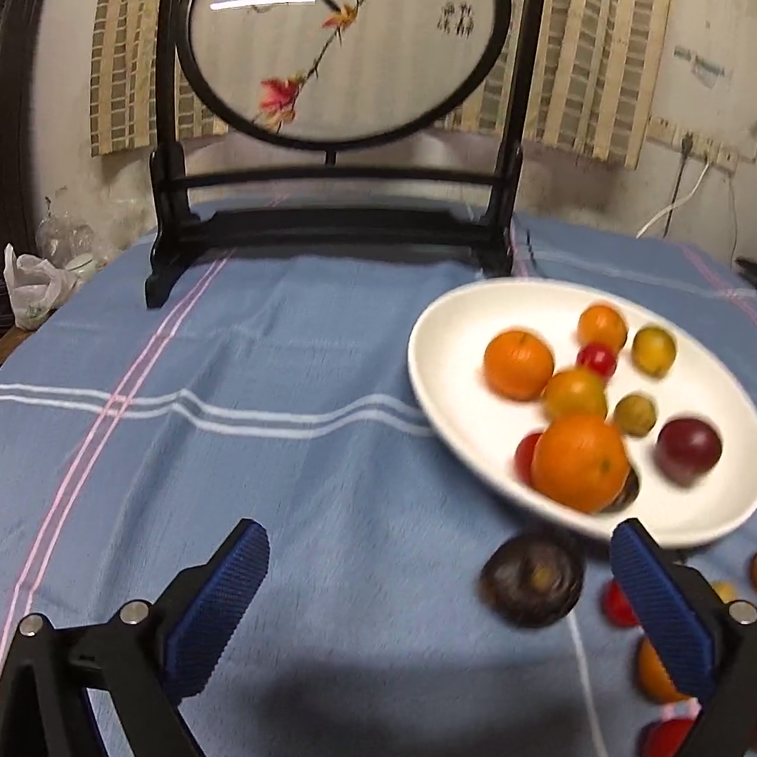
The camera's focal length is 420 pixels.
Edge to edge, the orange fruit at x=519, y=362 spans four centimetres.
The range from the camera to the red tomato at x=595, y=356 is twenty-eight centimetres.
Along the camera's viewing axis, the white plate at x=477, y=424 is twenty-five centimetres out.
